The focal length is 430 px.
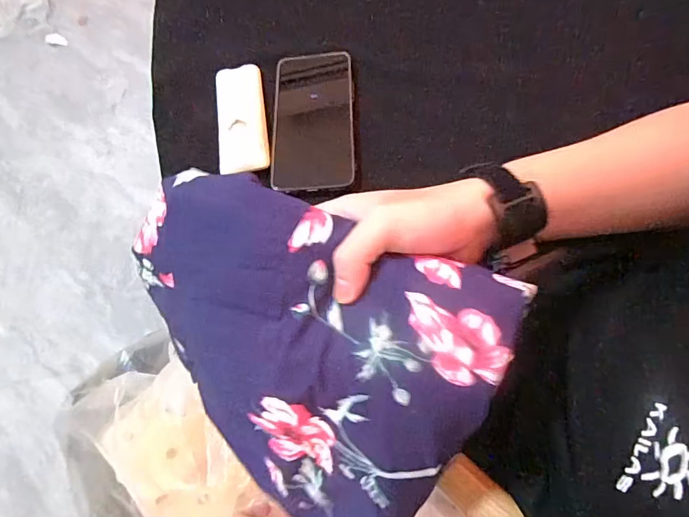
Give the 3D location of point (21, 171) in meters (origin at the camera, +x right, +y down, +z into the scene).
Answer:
(-1.047, -0.281, 1.383)

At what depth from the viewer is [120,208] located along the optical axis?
4.299 feet

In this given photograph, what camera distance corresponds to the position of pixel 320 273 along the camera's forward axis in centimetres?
26.5

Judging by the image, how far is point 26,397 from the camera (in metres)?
1.081

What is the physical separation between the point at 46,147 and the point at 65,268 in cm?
47.6

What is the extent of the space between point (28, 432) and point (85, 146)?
89.2 centimetres

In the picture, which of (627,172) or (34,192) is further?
(34,192)

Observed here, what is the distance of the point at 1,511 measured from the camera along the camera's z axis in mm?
978

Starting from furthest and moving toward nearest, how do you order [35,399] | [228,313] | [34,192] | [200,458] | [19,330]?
[34,192], [19,330], [35,399], [200,458], [228,313]

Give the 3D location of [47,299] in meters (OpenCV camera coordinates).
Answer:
(-0.843, 0.117, 1.211)

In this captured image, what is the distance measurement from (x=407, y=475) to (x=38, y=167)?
5.245ft

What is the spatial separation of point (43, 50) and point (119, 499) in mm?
1755

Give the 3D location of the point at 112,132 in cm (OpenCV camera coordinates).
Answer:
(-78.9, -43.0, 145.0)

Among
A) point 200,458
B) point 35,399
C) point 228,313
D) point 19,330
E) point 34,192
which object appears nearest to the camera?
point 228,313

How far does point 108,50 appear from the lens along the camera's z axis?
1.534 m

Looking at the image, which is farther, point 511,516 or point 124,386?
point 124,386

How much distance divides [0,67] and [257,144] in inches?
68.44

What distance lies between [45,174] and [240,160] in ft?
4.382

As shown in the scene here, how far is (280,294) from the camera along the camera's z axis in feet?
0.877

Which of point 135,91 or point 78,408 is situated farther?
point 135,91

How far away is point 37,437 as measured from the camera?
103.8 centimetres

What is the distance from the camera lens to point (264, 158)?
390mm

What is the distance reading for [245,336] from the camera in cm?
28.1
